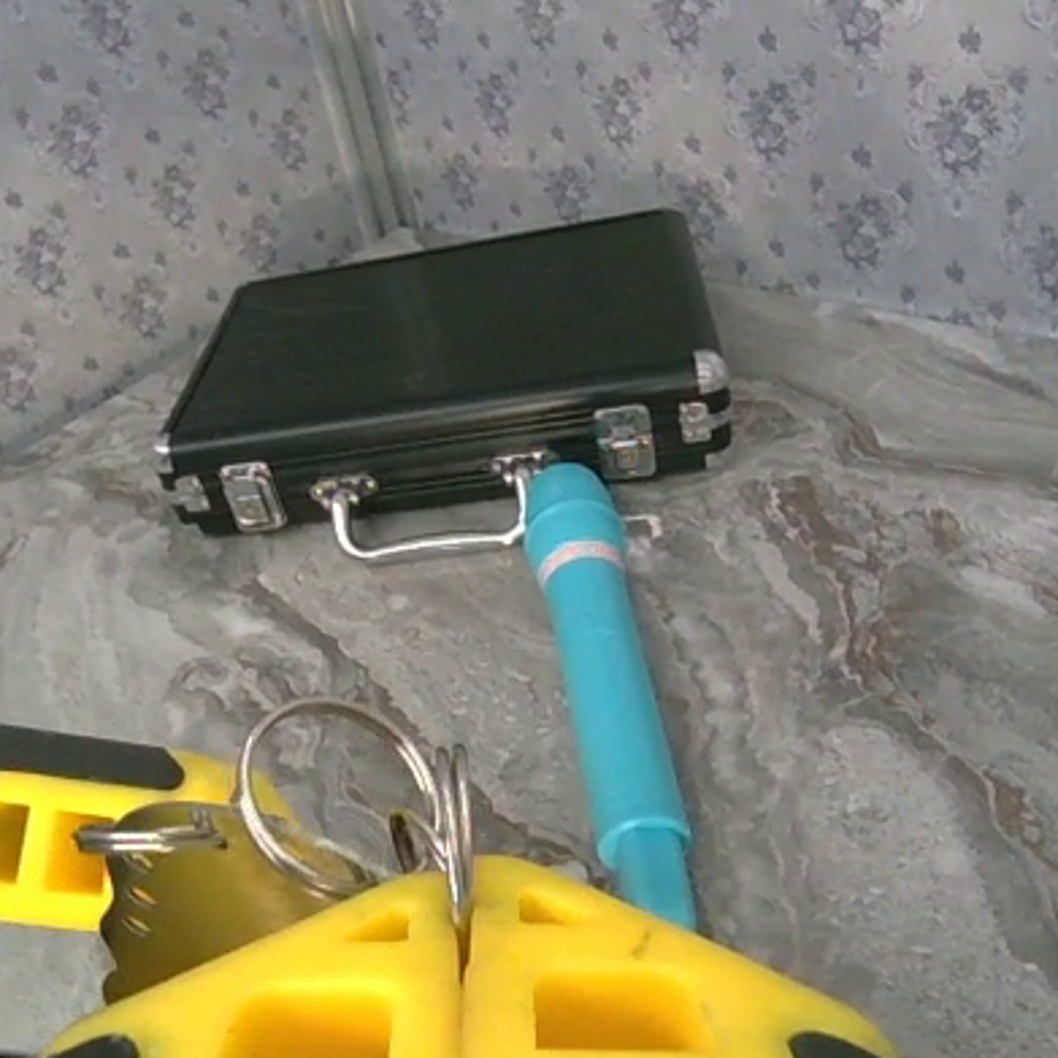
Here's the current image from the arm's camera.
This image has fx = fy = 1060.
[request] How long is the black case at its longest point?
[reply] 290 mm
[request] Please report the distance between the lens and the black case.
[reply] 557 mm
